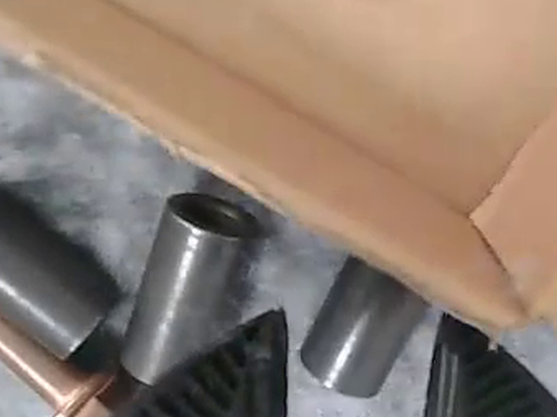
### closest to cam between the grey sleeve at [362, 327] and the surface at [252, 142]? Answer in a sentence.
For the grey sleeve at [362, 327] versus the surface at [252, 142], closer to the camera is the surface at [252, 142].

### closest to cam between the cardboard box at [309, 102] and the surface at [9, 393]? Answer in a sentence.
For the cardboard box at [309, 102] versus the surface at [9, 393], closer to the camera is the cardboard box at [309, 102].

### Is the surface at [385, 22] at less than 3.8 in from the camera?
No

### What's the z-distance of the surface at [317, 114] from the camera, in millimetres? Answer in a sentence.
The surface at [317, 114] lies at roughly 138 mm from the camera.

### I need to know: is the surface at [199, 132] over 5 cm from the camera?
Yes

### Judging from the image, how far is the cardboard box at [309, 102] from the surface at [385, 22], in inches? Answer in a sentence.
In the real scene, the cardboard box at [309, 102] and the surface at [385, 22] are separated by 0.8 in, point to point.

